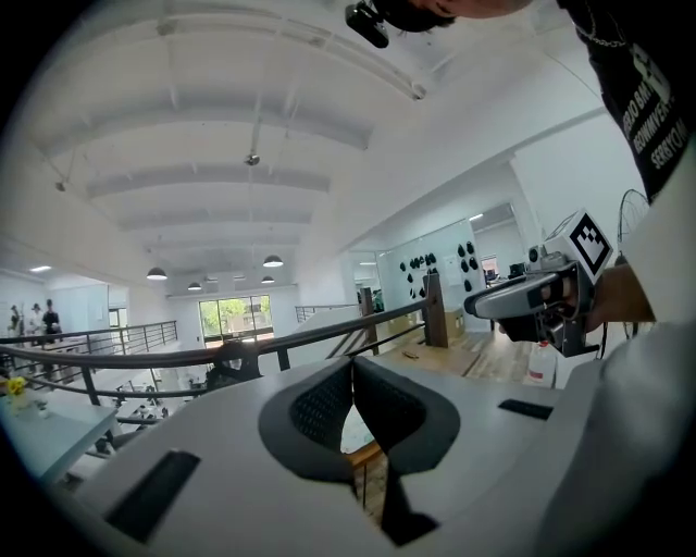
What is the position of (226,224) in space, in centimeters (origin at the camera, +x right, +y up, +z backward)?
(-261.0, 114.1, -295.6)

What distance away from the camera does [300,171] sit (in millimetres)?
2290

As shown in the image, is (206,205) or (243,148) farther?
(206,205)

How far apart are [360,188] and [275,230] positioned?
2.457 meters

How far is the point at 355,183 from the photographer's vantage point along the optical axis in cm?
236.0

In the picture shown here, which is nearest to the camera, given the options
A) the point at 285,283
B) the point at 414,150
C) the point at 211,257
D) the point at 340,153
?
the point at 414,150

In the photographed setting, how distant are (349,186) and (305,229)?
6.113 ft

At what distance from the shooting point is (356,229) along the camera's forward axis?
253.3 centimetres

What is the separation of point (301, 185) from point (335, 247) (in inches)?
50.85

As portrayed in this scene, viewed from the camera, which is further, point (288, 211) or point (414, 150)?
point (288, 211)

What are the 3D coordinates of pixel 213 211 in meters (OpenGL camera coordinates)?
(-2.622, 1.289, -2.534)

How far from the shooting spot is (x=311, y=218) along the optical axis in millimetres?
3601

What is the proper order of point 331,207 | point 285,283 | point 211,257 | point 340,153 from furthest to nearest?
1. point 285,283
2. point 211,257
3. point 331,207
4. point 340,153

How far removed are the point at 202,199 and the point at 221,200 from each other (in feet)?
1.092

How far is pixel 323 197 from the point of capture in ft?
10.171

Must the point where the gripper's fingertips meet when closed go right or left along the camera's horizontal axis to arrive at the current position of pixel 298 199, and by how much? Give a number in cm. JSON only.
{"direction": "left", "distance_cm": 100.3}

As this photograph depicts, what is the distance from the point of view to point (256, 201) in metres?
2.698

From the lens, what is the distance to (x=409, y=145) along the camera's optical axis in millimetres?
1538

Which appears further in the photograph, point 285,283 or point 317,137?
point 285,283

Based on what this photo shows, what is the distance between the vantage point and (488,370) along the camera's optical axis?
4.732 feet

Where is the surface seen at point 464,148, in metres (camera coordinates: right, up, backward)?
(1.084, 1.209, -1.099)

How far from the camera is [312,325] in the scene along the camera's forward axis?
7.163ft

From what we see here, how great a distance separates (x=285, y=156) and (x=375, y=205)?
1.466m

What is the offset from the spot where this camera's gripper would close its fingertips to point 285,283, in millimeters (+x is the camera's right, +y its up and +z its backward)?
(-2084, -133, -5082)

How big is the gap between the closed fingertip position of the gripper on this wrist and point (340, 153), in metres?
2.751

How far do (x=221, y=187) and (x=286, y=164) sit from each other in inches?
45.88
